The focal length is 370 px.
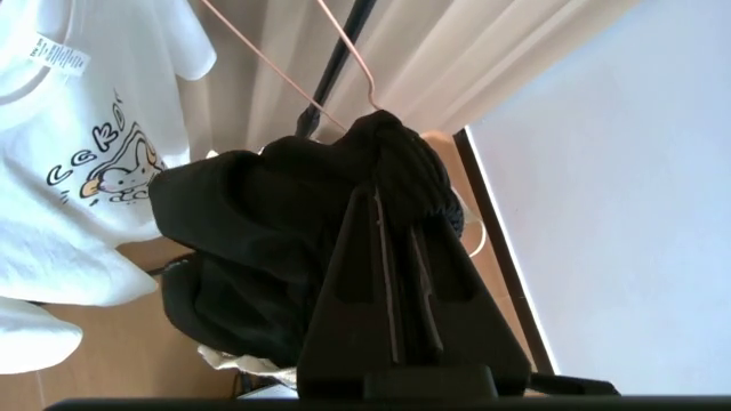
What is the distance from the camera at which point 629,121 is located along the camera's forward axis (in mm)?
1082

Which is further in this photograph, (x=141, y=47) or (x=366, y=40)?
(x=366, y=40)

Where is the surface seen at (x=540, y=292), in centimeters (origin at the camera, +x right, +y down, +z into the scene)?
(72.2, 35.4, 151.4)

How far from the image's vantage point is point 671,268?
1068 mm

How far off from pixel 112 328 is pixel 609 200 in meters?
1.61

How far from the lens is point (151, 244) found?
48.12 inches

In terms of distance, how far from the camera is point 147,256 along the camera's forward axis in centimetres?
120.8

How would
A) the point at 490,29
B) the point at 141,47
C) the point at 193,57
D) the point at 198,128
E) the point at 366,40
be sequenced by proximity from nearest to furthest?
the point at 141,47, the point at 193,57, the point at 366,40, the point at 490,29, the point at 198,128

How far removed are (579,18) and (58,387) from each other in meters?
1.81

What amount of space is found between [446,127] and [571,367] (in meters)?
1.11

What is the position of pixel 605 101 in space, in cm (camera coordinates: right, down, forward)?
(73.9, -32.0, 112.8)

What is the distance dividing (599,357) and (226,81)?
4.976 feet

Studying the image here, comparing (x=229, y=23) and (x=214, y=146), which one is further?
(x=214, y=146)

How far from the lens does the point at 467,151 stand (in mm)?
1723

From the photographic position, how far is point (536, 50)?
117.0 cm

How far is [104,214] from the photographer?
640 mm

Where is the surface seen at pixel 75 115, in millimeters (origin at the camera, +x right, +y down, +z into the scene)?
(-306, -96, 394)

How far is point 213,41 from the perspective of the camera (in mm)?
732

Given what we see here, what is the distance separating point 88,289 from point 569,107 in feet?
4.50

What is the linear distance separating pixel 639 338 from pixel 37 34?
5.165ft

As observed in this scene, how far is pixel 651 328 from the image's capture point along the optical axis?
1.15 meters

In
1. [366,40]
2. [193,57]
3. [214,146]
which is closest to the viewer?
[193,57]

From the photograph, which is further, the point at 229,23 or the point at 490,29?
the point at 490,29
